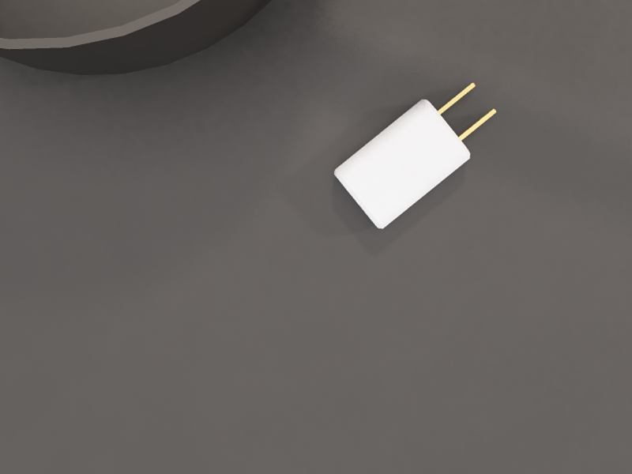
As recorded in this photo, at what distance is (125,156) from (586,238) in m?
0.182

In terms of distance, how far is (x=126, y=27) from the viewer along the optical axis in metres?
0.387

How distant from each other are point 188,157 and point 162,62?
3.9cm

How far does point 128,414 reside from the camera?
50.6 centimetres

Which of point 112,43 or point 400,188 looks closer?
point 112,43

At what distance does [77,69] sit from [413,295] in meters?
0.154

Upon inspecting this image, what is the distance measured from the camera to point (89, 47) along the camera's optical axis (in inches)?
15.64

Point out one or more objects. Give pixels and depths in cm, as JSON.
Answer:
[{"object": "charger", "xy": [405, 161], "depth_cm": 48.5}]

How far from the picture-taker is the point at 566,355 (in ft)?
1.658

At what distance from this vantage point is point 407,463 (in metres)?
0.507

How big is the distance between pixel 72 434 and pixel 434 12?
217mm

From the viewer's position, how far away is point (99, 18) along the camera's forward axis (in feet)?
1.631

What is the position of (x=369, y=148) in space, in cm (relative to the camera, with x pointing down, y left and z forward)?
(-3.3, -2.0, 48.6)

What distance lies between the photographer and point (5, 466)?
507 millimetres

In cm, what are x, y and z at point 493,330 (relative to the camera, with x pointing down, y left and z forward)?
(3.7, -6.9, 50.5)

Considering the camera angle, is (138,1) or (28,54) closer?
(28,54)

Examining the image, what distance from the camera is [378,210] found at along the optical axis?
1.592ft
